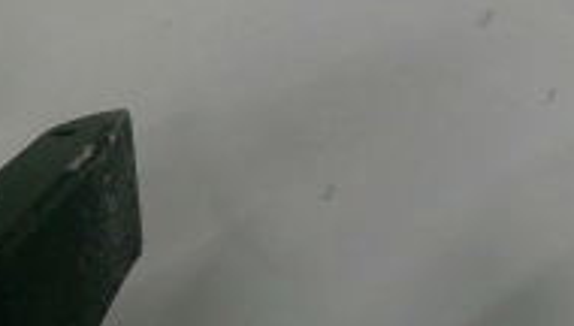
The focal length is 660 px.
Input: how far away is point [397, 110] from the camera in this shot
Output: Approx. 13.1cm.
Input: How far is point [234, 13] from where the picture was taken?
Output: Approx. 14.0cm.
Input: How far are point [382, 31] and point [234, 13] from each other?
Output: Approx. 3.2cm.
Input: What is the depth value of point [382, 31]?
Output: Approx. 13.8cm.
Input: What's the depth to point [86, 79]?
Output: Approx. 13.3cm.
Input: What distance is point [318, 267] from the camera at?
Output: Approx. 11.8cm.
